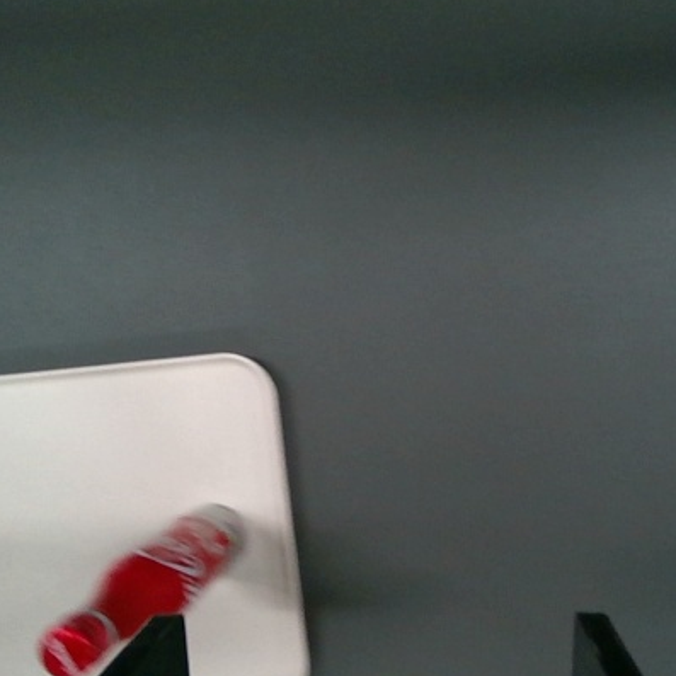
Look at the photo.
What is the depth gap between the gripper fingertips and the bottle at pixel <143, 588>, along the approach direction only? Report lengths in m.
0.205 m
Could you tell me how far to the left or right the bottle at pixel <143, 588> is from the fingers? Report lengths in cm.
14.5 cm to the left
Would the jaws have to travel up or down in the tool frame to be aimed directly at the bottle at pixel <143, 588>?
down
